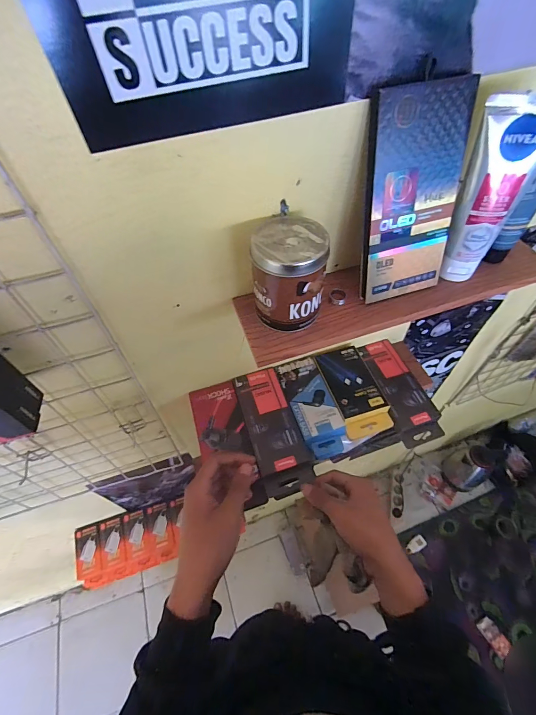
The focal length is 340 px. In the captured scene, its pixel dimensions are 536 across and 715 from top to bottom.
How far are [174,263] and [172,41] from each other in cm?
17.2

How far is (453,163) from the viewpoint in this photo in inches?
12.96

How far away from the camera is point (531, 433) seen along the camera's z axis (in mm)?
1603

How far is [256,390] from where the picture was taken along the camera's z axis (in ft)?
1.71

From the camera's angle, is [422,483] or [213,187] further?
[422,483]

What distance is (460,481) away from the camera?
141.6 cm

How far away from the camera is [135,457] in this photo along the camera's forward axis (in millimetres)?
624

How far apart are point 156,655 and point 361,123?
527mm

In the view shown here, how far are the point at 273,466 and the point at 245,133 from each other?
1.241ft

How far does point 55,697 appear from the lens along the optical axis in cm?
111.4

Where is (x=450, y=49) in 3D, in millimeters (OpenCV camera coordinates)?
(148, -251, 274)

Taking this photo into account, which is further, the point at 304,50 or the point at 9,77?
the point at 304,50

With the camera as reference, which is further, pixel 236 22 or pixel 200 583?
pixel 200 583

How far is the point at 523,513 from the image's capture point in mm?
1400

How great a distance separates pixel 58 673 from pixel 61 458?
3.787ft

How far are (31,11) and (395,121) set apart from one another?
26.1cm

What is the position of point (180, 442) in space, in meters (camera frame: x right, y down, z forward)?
(-0.167, 0.162, 0.645)

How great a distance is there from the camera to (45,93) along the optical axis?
21.9cm

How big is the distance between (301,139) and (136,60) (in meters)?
0.14

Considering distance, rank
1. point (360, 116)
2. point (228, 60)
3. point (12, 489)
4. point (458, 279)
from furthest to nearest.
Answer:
point (12, 489)
point (458, 279)
point (360, 116)
point (228, 60)

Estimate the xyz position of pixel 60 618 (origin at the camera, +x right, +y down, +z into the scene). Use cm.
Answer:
(-74.7, 94.0, 121.5)

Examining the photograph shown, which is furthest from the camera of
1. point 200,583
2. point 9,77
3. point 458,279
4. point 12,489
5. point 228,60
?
point 12,489

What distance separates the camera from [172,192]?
0.29 m
